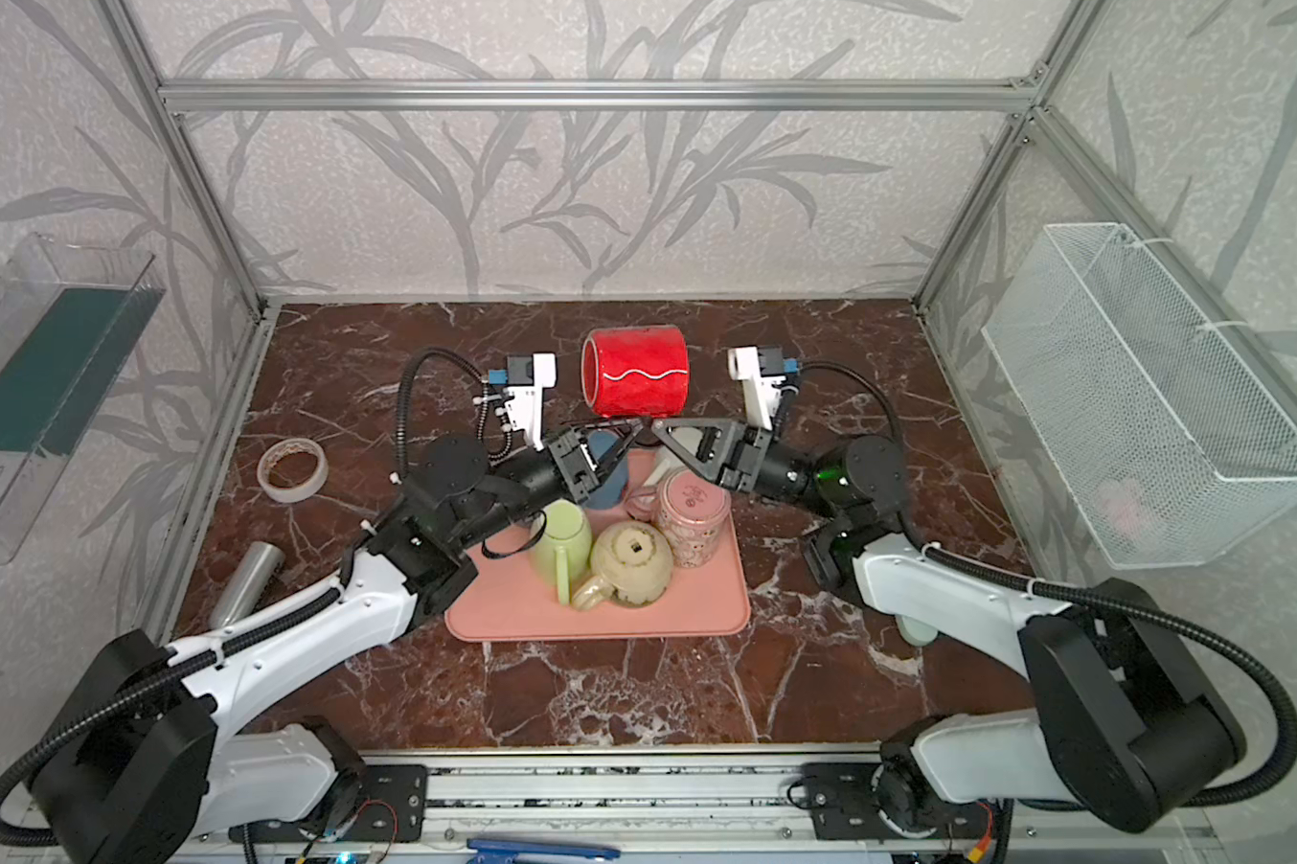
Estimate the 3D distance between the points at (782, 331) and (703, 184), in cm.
29.2
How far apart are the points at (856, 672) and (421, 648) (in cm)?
52.6
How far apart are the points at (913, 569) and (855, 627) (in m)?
0.343
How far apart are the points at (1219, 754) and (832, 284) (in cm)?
92.7
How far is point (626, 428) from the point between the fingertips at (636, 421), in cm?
1.5
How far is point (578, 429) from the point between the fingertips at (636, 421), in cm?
6.9
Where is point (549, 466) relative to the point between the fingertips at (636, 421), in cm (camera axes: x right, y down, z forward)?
-8.5, 3.7, -4.9
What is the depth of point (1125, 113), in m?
0.852
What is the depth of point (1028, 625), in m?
0.465
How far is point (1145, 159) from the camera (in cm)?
82.4
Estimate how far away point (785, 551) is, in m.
0.944
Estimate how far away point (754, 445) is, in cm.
65.2
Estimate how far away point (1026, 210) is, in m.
1.033
